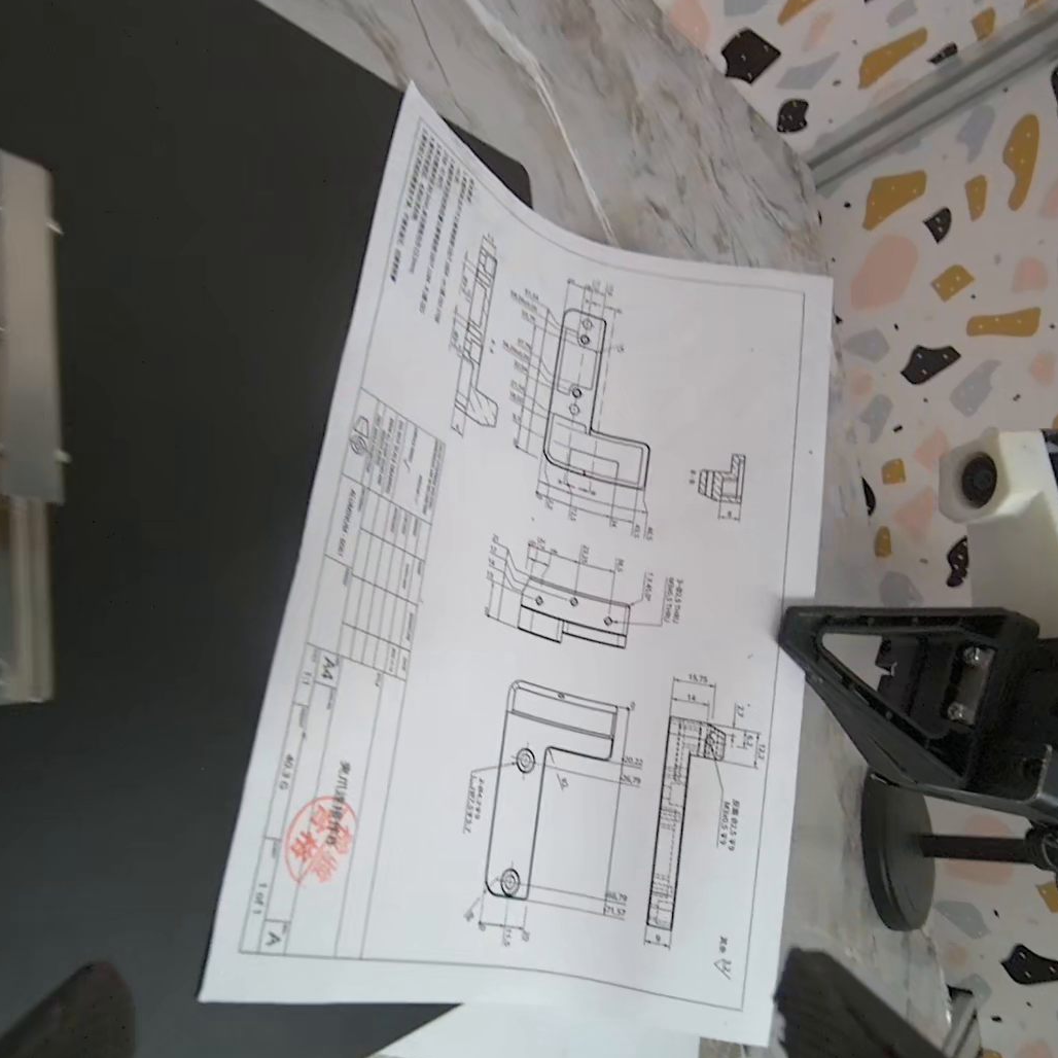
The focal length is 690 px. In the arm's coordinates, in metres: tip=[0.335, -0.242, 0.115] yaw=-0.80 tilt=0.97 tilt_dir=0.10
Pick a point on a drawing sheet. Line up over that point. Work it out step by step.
Drawing sheet: at (516, 818)
Spot straight below the gripper: (168, 915)
Offset right in the picture ≈ 0.119 m
Offset up in the picture ≈ 0.017 m
Picture right, in the arm's axes = (cos(yaw), sin(yaw)) = (cos(-0.80), sin(-0.80)) = (0.697, -0.717)
Picture up, in the arm's axes = (-sin(yaw), cos(yaw)) = (0.717, 0.697)
Move = offset right × picture right + offset up × picture up = 0.119 × (0.697, -0.717) + 0.017 × (0.717, 0.697) = (0.095, -0.073) m
Goal = tip + move = (0.335, -0.242) + (0.095, -0.073) = (0.430, -0.315) m
Length of the move = √(0.095² + (-0.073)²) = 0.120 m
Lined up before the move (within 0.02 m)? 0.120 ≥ 0.02, so no
